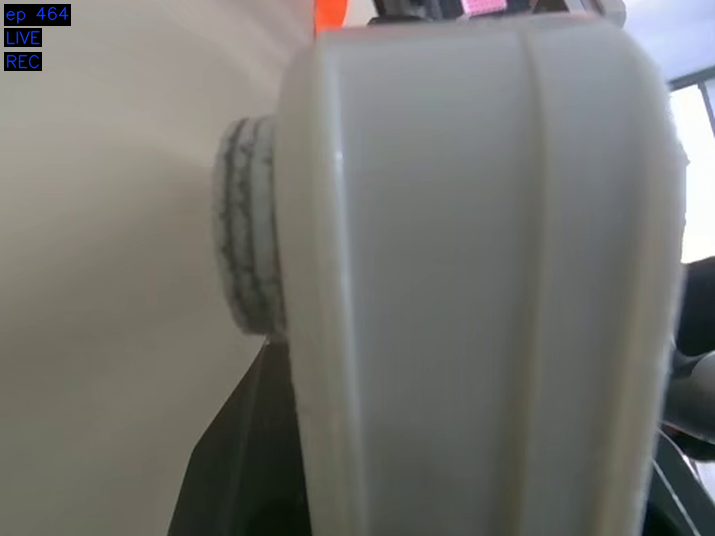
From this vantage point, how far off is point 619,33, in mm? around 59 mm
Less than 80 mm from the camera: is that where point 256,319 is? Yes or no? yes
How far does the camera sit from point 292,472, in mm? around 61 mm
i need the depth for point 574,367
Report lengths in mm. around 57 mm
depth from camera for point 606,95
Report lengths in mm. around 55 mm
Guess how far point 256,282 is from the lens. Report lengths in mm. around 61 mm
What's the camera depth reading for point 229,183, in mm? around 60 mm
